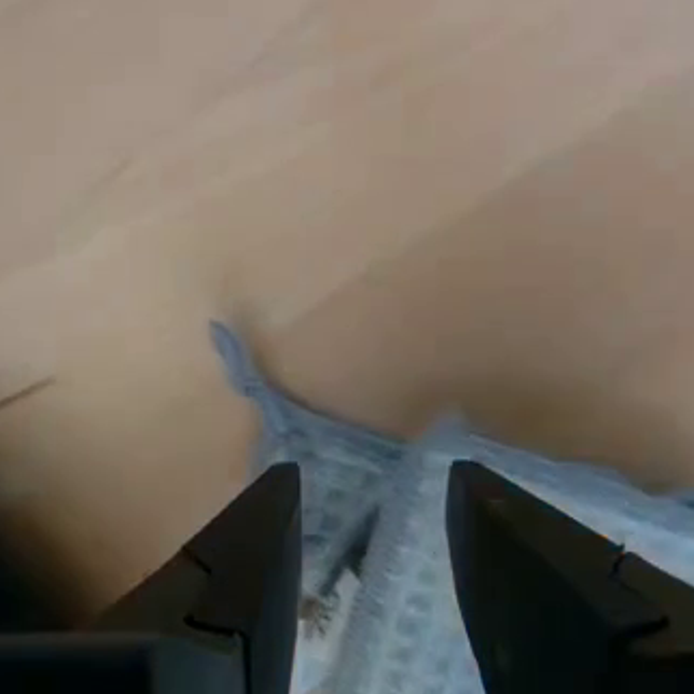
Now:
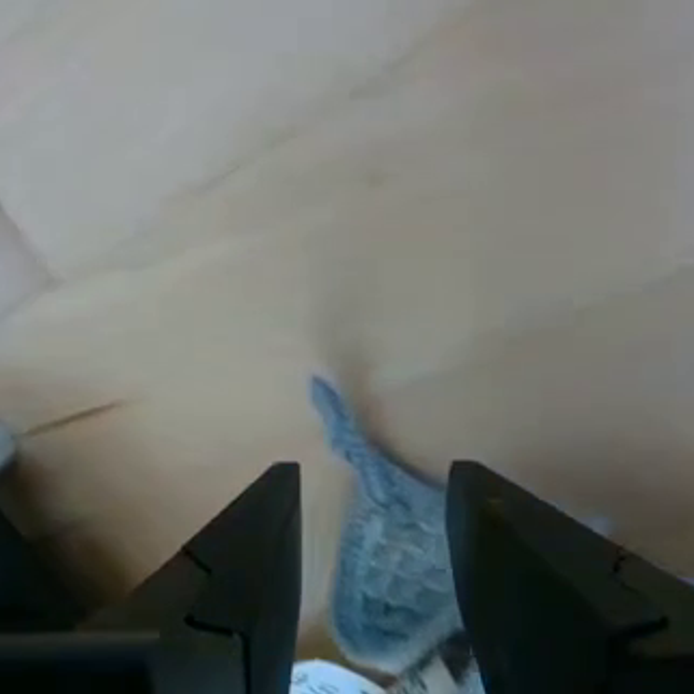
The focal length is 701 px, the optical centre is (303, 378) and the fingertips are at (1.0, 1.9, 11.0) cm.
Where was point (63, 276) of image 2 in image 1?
out of view
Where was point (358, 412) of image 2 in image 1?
[253, 354]
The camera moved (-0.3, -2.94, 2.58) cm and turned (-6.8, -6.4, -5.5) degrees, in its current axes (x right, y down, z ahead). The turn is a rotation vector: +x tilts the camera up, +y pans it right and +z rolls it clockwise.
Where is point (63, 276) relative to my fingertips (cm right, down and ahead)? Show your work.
In image 1: out of view, so can't triangulate
Depth by eye: about 13.1 cm
Right of the camera = (x - centre x) * depth / focal length = (63 - 303) * 13.1 / 701 = -4.5 cm
Down from the camera = (y - centre y) * depth / focal length = (276 - 378) * 13.1 / 701 = -1.9 cm
Offset = (right, down, depth) - fingertips = (-4.5, -1.9, 13.1) - (1.0, 1.9, 11.0) = (-5.5, -3.8, 2.1) cm
Between the fingers? no
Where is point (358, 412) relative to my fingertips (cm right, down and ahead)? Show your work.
In image 1: (253, 354)
Lens distortion: small
With the camera's turn undone = (253, 354) rotated by (6.8, 6.4, 5.5) degrees = (338, 269)
Shift in y = 269 - 412 = -143 px
Pixels from centre = 269 - 378 = -109 px
Depth = (focal length * move down - pixels from centre * move ahead) / shift = (701 * (-2.94) - (-109) * 2.58) / (-143) = (-2060.94 - (-281.22)) / (-143) = -1779.72 / (-143) = 12.4 cm
Right of the camera = (x - centre x) * depth / focal length = (358 - 303) * 12.4 / 701 = 1.0 cm
Down from the camera = (y - centre y) * depth / focal length = (412 - 378) * 12.4 / 701 = 0.6 cm
Offset = (right, down, depth) - fingertips = (1.0, 0.6, 12.4) - (1.0, 1.9, 11.0) = (0.0, -1.3, 1.4) cm
Between the fingers? no
